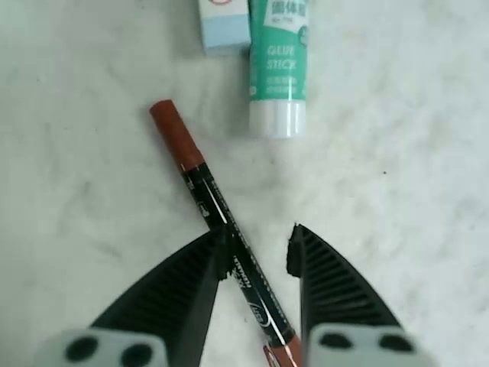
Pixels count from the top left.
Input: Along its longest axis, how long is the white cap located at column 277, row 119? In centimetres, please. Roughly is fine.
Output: 2 cm
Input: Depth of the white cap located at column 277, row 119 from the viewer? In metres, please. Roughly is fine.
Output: 0.12 m
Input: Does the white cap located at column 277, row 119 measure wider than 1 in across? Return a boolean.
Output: false
